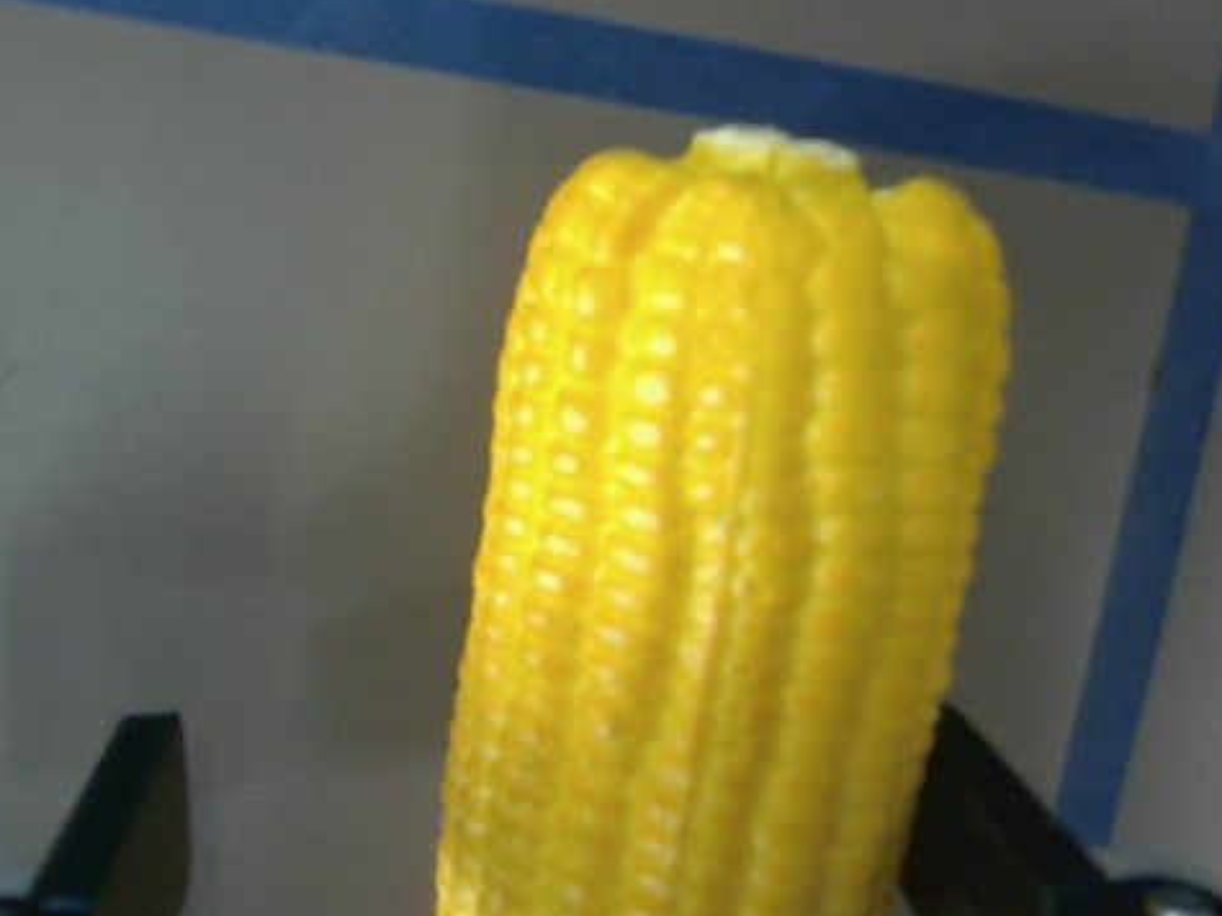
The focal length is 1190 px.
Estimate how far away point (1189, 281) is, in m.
0.163
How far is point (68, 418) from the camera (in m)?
0.149
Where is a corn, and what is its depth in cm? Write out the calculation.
Location: (747, 410)
Edge pixels: (485, 511), (967, 576)
Size in the image = √((967 - 485)² + (576 - 511)²) = 486 px
Actual size ≈ 4.7 cm
Distance from the camera = focal length · actual size / size in the image = 1190 · 4.7 / 486 = 11.5 cm
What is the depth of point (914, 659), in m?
0.111
